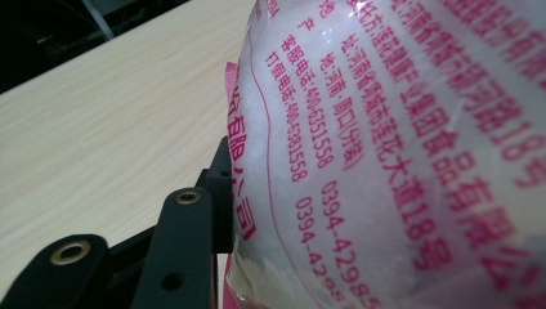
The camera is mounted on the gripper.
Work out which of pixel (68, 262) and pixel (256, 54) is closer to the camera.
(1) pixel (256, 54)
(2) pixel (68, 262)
(2) pixel (68, 262)

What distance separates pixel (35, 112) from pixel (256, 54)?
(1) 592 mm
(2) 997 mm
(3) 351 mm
(3) 351 mm

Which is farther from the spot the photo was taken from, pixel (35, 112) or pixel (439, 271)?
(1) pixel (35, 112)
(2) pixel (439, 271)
(1) pixel (35, 112)

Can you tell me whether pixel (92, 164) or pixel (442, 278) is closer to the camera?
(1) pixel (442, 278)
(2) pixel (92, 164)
(1) pixel (442, 278)

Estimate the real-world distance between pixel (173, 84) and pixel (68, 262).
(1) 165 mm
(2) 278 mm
(2) 278 mm

